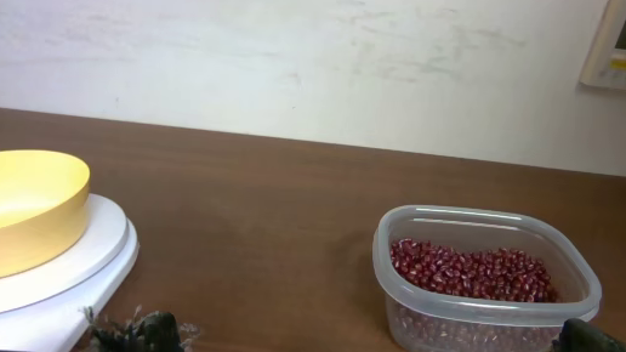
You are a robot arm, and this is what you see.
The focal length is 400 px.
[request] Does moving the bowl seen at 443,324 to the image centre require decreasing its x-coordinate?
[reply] Yes.
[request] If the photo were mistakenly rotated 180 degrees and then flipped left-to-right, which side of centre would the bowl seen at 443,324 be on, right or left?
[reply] Right.
